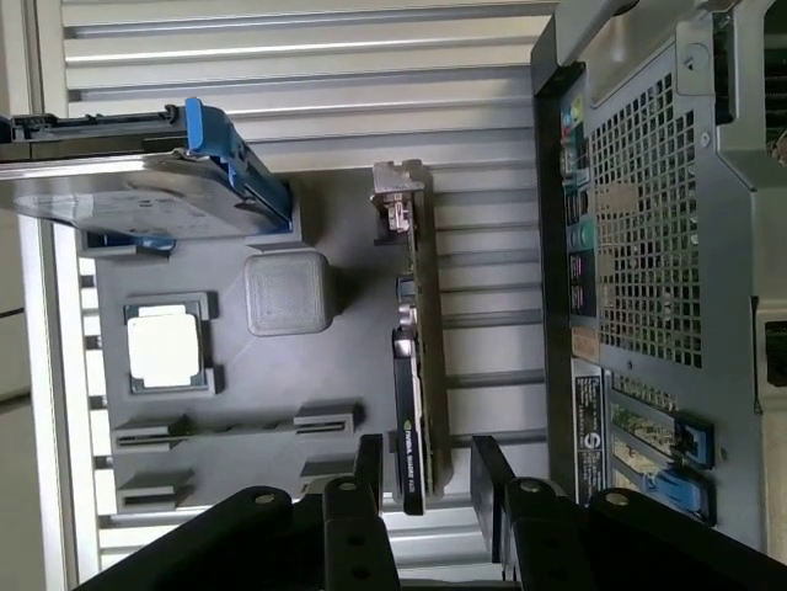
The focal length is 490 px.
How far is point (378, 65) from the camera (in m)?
0.31
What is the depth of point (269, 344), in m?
0.31
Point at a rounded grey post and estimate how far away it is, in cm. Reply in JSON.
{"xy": [285, 294], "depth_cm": 17.1}
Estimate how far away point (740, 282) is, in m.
0.15
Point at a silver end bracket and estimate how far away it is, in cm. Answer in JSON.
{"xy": [396, 177], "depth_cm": 18.9}
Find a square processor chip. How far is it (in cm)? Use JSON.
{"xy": [166, 346], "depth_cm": 29.3}
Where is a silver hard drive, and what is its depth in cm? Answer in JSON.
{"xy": [137, 198], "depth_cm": 19.5}
